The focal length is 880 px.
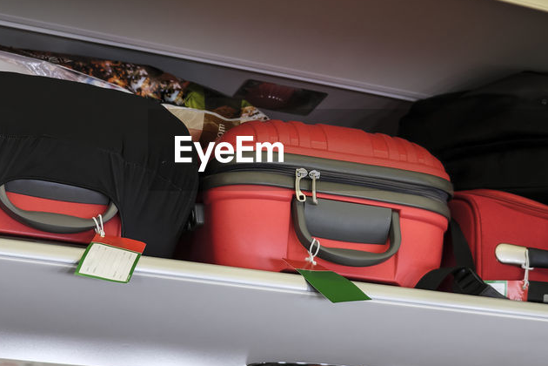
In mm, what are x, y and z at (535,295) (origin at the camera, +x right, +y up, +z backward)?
(507, -218, -1696)

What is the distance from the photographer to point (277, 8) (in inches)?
65.9

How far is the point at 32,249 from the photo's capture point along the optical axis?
1304mm

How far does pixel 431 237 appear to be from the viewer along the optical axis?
5.26 ft

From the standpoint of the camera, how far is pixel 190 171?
58.2 inches

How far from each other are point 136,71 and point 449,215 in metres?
0.66

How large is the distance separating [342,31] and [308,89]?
173mm

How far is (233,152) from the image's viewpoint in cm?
154

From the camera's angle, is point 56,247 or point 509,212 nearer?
point 56,247

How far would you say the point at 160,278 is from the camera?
1359 millimetres

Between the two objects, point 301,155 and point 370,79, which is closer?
point 301,155

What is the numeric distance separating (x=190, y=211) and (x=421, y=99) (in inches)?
26.2

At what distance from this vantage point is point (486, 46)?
1810mm

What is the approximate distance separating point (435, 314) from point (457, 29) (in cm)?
60

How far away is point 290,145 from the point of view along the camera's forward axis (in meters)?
1.52

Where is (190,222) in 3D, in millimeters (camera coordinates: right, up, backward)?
(-153, -73, -1644)

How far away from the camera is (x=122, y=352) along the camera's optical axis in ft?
5.31

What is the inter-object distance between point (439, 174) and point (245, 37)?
0.46 m

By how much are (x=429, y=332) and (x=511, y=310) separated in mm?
148

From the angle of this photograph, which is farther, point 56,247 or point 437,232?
point 437,232

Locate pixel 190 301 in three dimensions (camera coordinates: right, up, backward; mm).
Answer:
(-132, -190, -1428)
